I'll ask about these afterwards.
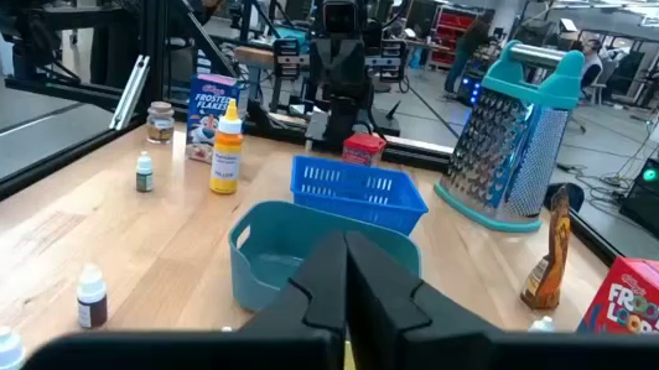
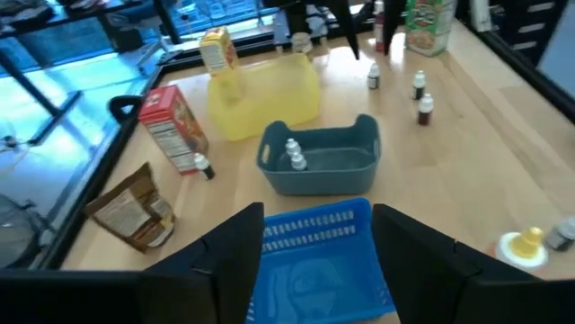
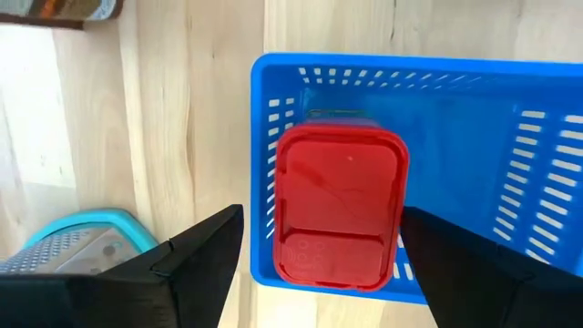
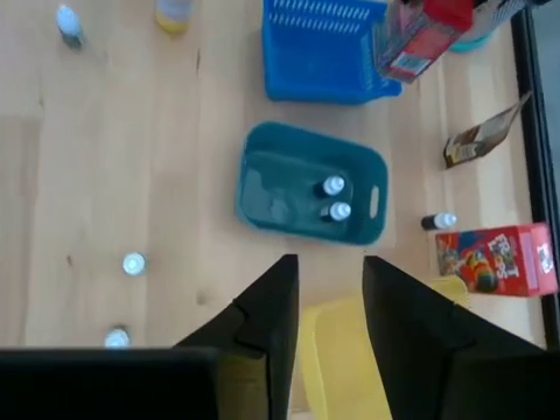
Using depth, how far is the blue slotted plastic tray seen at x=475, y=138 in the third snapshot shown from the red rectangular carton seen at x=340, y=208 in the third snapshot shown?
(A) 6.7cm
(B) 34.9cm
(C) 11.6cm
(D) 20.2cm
C
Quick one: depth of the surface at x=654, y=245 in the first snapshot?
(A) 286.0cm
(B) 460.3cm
A
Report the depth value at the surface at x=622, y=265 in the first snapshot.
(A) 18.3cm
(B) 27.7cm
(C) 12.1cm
B
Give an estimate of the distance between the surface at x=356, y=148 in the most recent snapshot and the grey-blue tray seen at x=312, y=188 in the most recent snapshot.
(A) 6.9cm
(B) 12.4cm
A
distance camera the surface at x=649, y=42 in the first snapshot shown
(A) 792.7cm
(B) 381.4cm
B
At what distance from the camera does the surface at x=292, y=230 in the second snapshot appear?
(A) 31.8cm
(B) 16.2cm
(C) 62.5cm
A
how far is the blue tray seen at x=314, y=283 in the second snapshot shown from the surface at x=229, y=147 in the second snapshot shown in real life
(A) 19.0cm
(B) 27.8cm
B
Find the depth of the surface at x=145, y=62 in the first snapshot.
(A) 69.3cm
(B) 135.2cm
A
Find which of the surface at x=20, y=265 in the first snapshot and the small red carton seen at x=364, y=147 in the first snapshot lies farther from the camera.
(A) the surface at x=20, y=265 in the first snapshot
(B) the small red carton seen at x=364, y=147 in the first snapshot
B
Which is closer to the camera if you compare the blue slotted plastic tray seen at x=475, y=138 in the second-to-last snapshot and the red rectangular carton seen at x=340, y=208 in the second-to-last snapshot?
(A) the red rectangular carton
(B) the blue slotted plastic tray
A
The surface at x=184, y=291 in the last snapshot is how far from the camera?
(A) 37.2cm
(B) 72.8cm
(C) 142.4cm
A
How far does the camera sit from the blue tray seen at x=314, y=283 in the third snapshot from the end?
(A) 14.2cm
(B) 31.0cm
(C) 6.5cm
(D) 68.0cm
B
